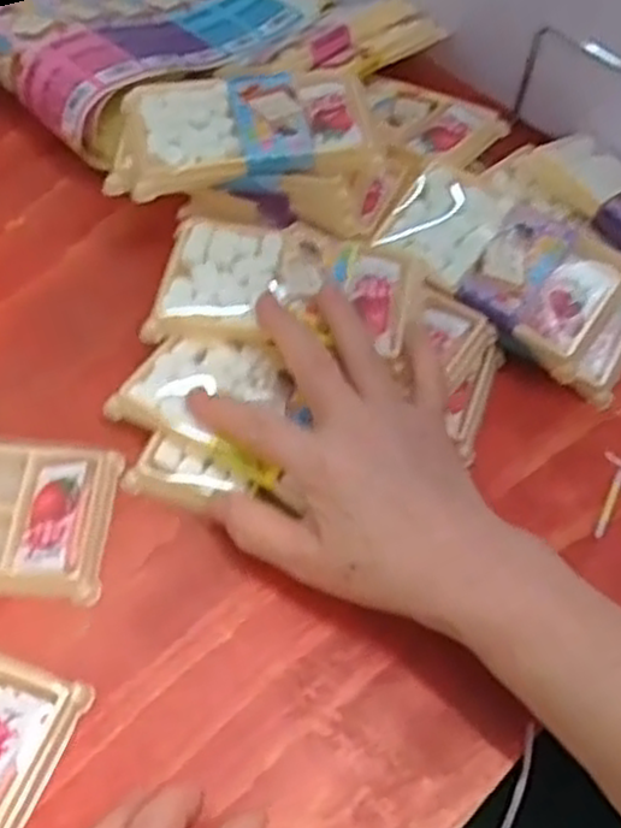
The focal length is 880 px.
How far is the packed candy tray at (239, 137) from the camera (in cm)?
49.9
